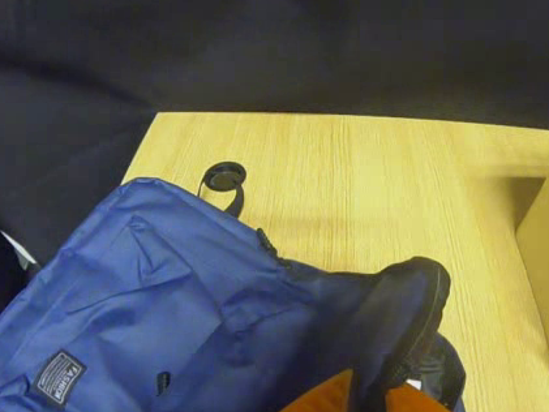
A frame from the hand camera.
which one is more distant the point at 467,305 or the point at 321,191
the point at 321,191
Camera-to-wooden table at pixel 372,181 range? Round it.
21 inches
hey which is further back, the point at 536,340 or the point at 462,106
the point at 462,106
